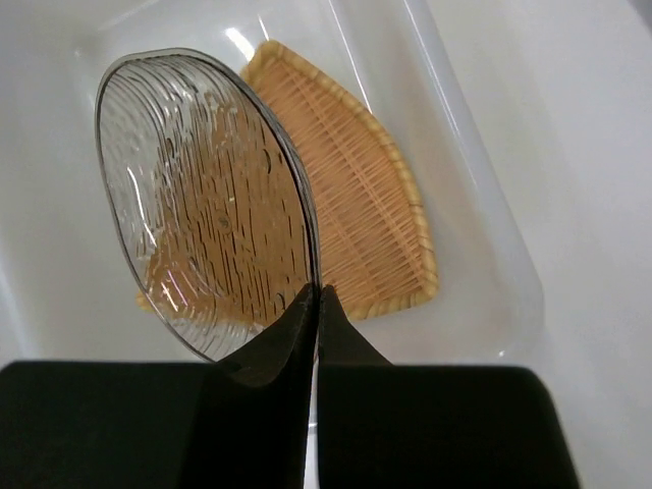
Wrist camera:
- Check whether the distance from the camera to point (18,350) exceeds 40 cm.
[A] No
[B] Yes
- A
- Can you measure point (126,202) to point (18,350)?
[A] 14.0 cm
[B] 9.3 cm
[C] 21.0 cm
[D] 6.2 cm
- A
- Point (106,253) closer than 50 cm to the lens?
[A] No
[B] Yes
- B
- Find the distance between point (348,50) and the camera.
[A] 32.6 cm
[B] 7.2 cm
[C] 15.3 cm
- A
- Which is the more distant of point (114,85) and point (80,356)?
[A] point (80,356)
[B] point (114,85)
- A
- For point (126,202) and point (76,189), whose distance to the camera is larger?
[A] point (126,202)
[B] point (76,189)
- B
- Between point (76,189) and point (348,50), what's the distance?
[A] 25.9 cm
[B] 51.0 cm
- A
